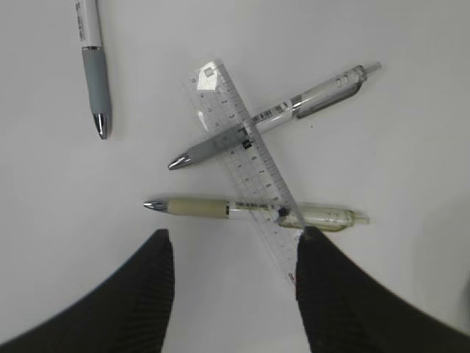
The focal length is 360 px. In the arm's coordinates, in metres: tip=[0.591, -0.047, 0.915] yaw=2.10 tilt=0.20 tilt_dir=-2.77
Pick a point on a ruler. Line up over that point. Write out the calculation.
Ruler: pixel (221, 109)
Spot straight below the gripper: (223, 159)
Error right in the image ≈ -0.002 m
Error up in the image ≈ 0.032 m
Image right, in the arm's axes = (cos(yaw), sin(yaw)) = (cos(2.10), sin(2.10)) = (-0.505, 0.863)
Image up, in the arm's axes = (-sin(yaw), cos(yaw)) = (-0.863, -0.505)
Move = error right × image right + error up × image up = -0.002 × (-0.505, 0.863) + 0.032 × (-0.863, -0.505) = (-0.027, -0.018) m
Goal = tip + move = (0.591, -0.047) + (-0.027, -0.018) = (0.564, -0.065) m
Length of the move = √((-0.027)² + (-0.018)²) = 0.032 m
Lined up already (within 0.02 m)? 0.032 ≥ 0.02, so no
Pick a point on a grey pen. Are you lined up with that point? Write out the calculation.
Grey pen: pixel (87, 11)
Spot straight below the gripper: (223, 159)
Error right in the image ≈ -0.081 m
Error up in the image ≈ 0.090 m
Image right, in the arm's axes = (cos(yaw), sin(yaw)) = (cos(2.10), sin(2.10)) = (-0.505, 0.863)
Image up, in the arm's axes = (-sin(yaw), cos(yaw)) = (-0.863, -0.505)
Move = error right × image right + error up × image up = -0.081 × (-0.505, 0.863) + 0.090 × (-0.863, -0.505) = (-0.037, -0.115) m
Goal = tip + move = (0.591, -0.047) + (-0.037, -0.115) = (0.554, -0.162) m
Length of the move = √((-0.037)² + (-0.115)²) = 0.121 m
Lined up (within 0.02 m)? 0.121 ≥ 0.02, so no
